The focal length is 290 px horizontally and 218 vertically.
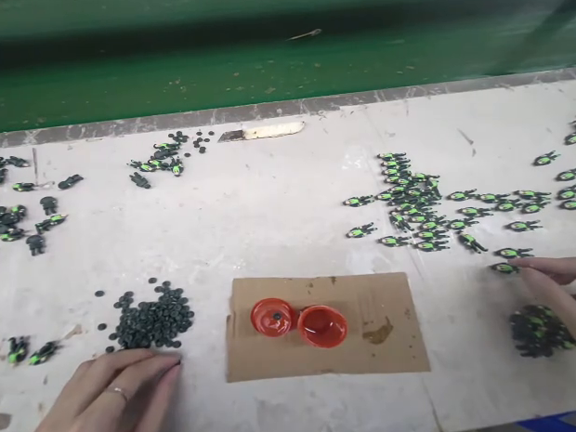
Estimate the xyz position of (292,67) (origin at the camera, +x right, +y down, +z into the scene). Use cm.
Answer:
(0.7, -28.0, 37.8)

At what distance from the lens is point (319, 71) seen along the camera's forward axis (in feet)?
1.249

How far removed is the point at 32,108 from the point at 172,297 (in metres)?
0.362

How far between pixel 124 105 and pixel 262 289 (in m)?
0.341

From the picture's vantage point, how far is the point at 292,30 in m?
0.401

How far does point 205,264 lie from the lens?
11.27 inches

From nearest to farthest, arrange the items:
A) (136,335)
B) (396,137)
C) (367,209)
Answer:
1. (136,335)
2. (367,209)
3. (396,137)

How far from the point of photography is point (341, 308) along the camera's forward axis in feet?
0.932

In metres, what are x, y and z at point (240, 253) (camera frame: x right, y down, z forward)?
(-0.049, 0.048, 0.293)

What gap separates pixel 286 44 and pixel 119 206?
15.38 inches

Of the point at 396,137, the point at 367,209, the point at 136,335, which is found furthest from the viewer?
the point at 396,137

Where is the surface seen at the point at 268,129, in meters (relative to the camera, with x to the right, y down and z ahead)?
(-0.024, -0.140, 0.333)

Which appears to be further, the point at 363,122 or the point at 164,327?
the point at 363,122

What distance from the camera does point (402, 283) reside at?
29.2 centimetres

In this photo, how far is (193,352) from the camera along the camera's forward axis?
268 mm

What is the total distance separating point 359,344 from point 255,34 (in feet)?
1.748

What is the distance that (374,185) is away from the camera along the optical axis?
328mm

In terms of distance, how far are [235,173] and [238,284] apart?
0.496 ft

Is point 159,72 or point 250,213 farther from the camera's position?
point 159,72

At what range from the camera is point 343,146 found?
0.338m

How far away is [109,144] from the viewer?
31.0 cm

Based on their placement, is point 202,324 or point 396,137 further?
point 396,137

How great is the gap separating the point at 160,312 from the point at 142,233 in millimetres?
99
